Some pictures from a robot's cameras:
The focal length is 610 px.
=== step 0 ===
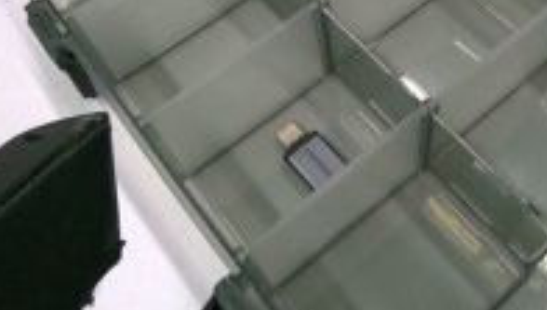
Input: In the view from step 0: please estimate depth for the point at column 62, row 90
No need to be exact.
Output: The depth is 23 centimetres.
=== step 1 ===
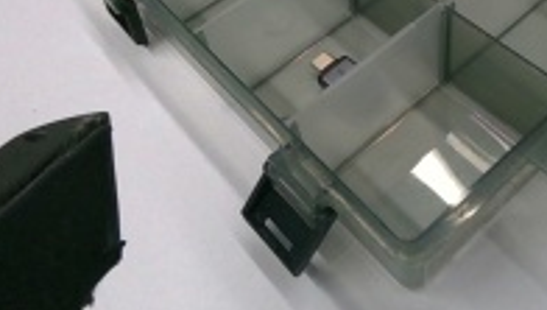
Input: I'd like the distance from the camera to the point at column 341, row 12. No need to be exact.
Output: It's about 23 centimetres away.
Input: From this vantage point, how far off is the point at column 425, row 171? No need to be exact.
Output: 20 centimetres or so.
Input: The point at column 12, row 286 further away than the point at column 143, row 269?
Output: no
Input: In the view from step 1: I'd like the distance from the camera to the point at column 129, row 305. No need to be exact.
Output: Roughly 20 centimetres.
